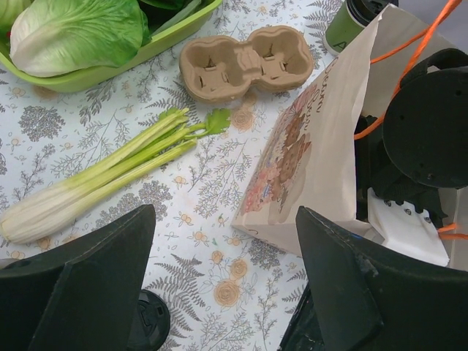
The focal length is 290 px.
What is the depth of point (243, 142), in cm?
49.5
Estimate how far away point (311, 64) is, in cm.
47.0
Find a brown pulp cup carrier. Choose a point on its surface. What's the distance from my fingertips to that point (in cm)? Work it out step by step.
Where the fingertips would meet: at (225, 212), depth ≈ 14.9 cm
Brown pulp cup carrier: at (220, 66), depth ≈ 48.7 cm
Ahead = object depth − fingertip depth = 48.7 − 14.9 = 33.8 cm
Right of the fingertips ≈ -1.2 cm
Down from the fingertips ≈ -20.8 cm
Distance = √(ahead² + right² + down²) = √(33.8² + (-1.2)² + (-20.8)²) = 39.7 cm
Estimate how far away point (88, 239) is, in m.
0.095
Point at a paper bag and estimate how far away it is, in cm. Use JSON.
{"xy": [319, 156], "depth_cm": 22.2}
